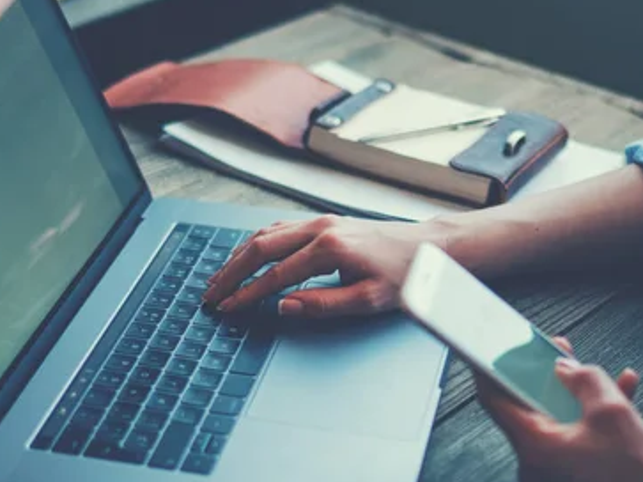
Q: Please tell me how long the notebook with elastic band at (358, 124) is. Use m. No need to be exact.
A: 0.33 m
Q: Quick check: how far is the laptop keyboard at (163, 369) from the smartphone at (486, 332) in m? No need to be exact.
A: 0.20 m
